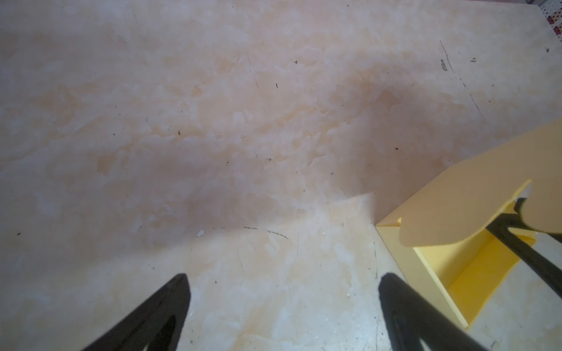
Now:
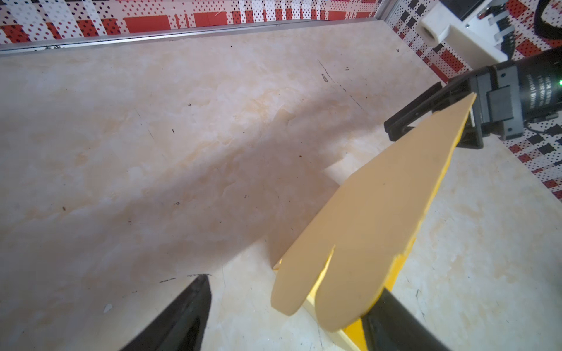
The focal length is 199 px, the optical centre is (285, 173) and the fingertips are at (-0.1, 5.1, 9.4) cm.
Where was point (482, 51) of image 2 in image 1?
out of view
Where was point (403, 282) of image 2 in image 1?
[480, 326]
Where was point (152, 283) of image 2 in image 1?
[238, 226]
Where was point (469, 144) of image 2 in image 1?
out of view
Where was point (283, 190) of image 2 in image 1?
[370, 179]
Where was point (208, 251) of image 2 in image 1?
[288, 214]
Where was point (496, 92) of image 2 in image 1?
out of view
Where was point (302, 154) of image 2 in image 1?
[399, 146]
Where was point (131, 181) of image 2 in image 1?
[234, 124]
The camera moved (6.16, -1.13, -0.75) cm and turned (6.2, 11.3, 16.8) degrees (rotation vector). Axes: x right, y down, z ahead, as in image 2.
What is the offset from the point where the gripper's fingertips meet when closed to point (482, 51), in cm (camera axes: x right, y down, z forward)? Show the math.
Match in image 1: out of view, so can't triangulate
Depth by eye ≈ 18.6 cm
Right of the camera ≈ 18.6 cm
Down from the camera ≈ -10.7 cm
From the fingertips = (right, down, depth) - fingertips = (18.6, -10.7, 18.6) - (-0.1, 5.1, 9.4) = (18.7, -15.8, 9.2) cm
Between the fingers? no
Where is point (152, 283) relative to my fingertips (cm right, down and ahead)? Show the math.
Match in image 1: (238, 226)
Lens distortion: small
Corrected for the turn = (238, 226) rotated by (-6.2, -11.3, -16.8) degrees = (215, 273)
Shift in x = 215 - 152 = 63 px
Pixels from centre = 215 - 285 = -70 px
Depth = (focal length * move right - pixels from centre * move ahead) / shift = (199 * 6.16 - (-70) * (-0.75)) / 63 = (1225.84 - 52.5) / 63 = 1173.34 / 63 = 18.6 cm
Right of the camera ≈ -12.4 cm
Down from the camera ≈ 9.7 cm
From the fingertips = (right, down, depth) - fingertips = (-12.4, 9.7, 18.6) - (-0.1, 5.1, 9.4) = (-12.3, 4.6, 9.2) cm
Between the fingers? no
